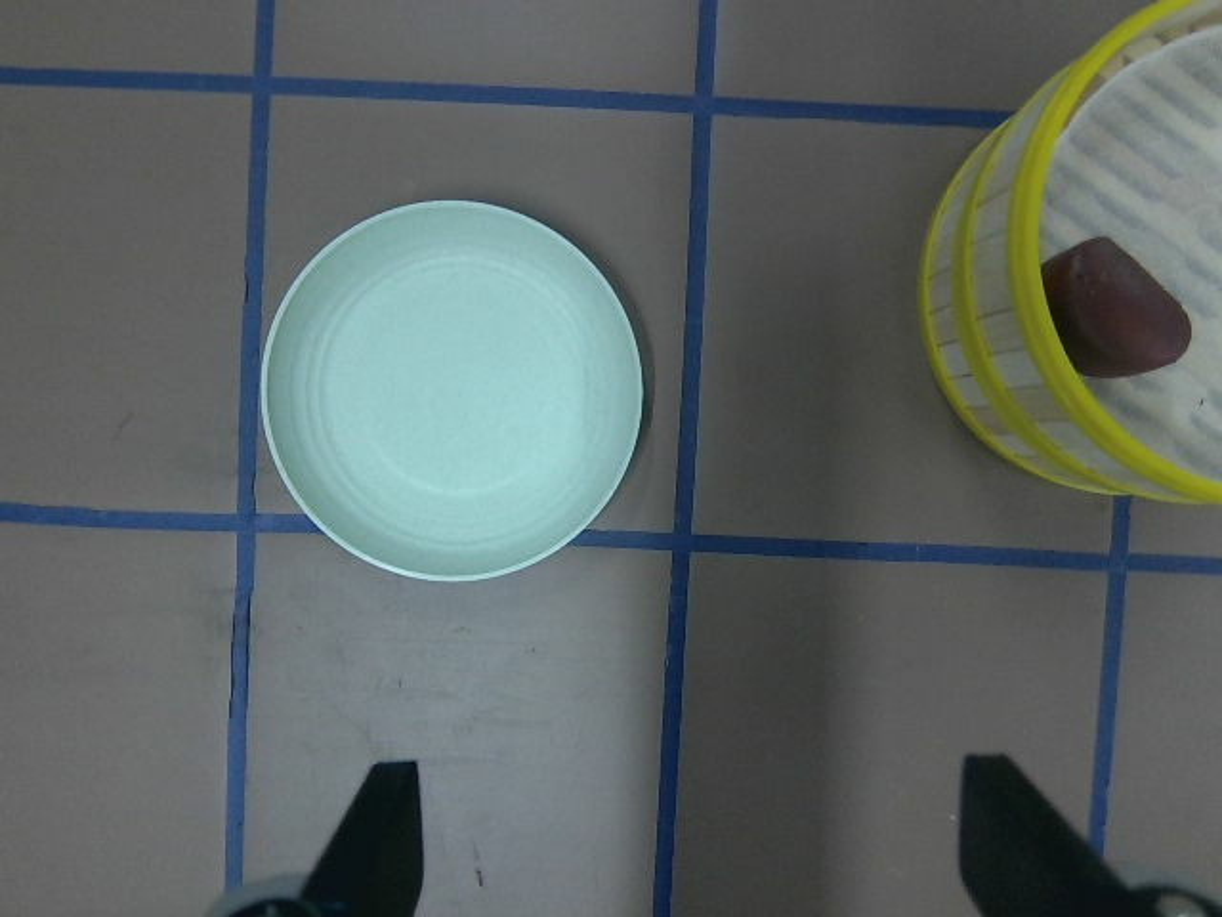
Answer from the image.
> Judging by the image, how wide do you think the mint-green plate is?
20.0 cm.
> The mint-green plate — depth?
48.4 cm.
